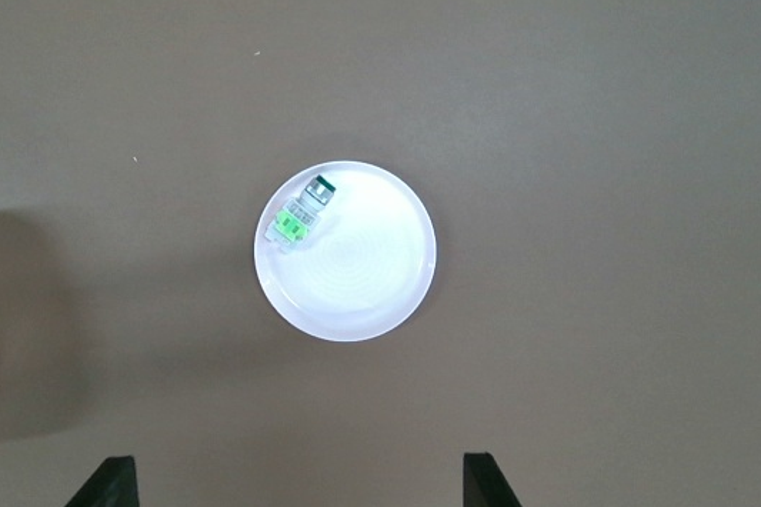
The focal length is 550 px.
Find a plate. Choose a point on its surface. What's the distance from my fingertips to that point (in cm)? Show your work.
Where the fingertips would meet: pixel (301, 464), depth ≈ 16.4 cm
Plate: pixel (357, 276), depth ≈ 57.8 cm
Ahead = object depth - fingertip depth = 57.8 - 16.4 = 41.4 cm
Right of the fingertips ≈ 3.2 cm
Down from the fingertips ≈ -4.6 cm
Total distance = √(ahead² + right² + down²) = √(41.4² + 3.2² + (-4.6)²) = 41.8 cm
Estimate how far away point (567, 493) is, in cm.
60.1
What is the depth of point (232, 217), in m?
0.583
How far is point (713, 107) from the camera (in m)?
0.537
